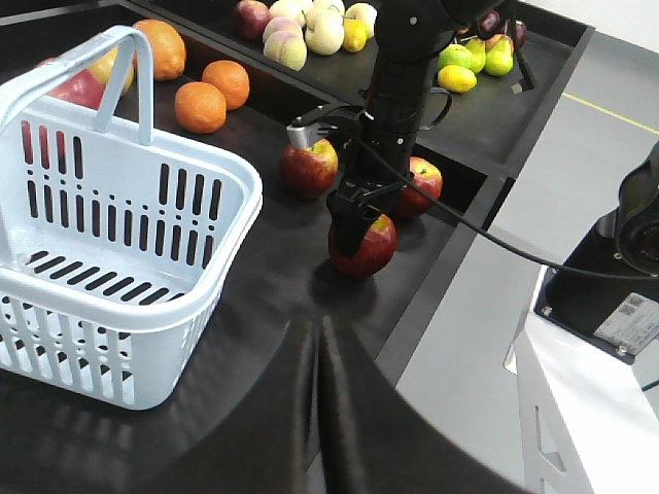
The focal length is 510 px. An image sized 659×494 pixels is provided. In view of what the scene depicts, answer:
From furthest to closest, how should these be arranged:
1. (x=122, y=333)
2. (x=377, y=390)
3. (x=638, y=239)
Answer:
(x=638, y=239) → (x=122, y=333) → (x=377, y=390)

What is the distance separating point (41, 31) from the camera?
785 mm

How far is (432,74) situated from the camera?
447mm

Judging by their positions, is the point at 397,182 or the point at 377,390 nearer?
the point at 377,390

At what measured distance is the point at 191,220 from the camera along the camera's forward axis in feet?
1.590

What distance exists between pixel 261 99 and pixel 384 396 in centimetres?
79.0

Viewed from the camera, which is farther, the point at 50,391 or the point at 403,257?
the point at 403,257

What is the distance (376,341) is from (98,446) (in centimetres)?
26.7

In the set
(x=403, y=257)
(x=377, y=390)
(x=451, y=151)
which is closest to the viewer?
(x=377, y=390)

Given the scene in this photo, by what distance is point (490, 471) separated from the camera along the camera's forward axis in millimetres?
63

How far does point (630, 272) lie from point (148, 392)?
394 millimetres

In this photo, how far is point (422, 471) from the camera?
6.2 centimetres

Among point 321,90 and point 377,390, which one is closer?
point 377,390

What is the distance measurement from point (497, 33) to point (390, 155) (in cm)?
106.1

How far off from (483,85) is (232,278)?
33.19 inches

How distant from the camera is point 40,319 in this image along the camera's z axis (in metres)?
0.338

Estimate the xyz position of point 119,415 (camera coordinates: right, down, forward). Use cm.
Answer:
(-15.1, 14.8, 40.4)

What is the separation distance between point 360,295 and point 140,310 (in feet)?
1.015

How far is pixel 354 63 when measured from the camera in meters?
1.088

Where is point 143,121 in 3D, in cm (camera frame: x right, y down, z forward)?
(-14.4, -8.9, 43.6)

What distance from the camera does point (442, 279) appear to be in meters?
0.512

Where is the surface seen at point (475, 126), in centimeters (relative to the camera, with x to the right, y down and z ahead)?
(30.7, -19.0, 97.1)

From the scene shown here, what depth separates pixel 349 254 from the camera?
1.788ft
